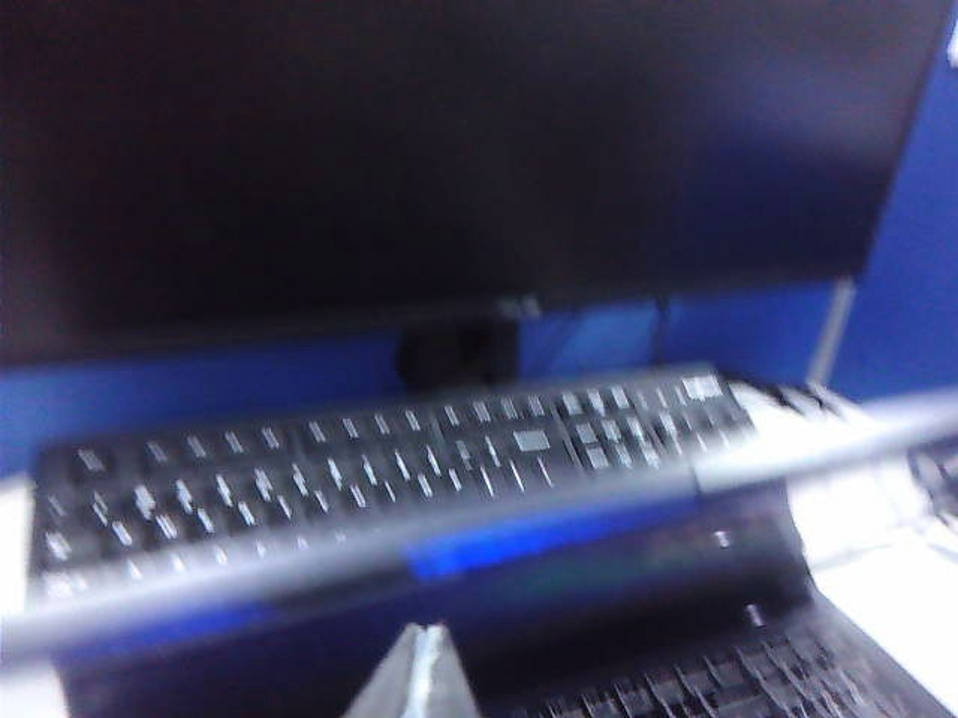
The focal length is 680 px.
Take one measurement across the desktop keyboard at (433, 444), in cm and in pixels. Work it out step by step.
Physical size ≈ 43.6 cm
Opposite edges: (35, 527), (725, 384)
Size in pixels = √((725 - 35)² + (527 - 384)²) = 705 px
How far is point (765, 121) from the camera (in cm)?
40.9
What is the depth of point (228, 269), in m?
0.31
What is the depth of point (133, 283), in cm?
29.9
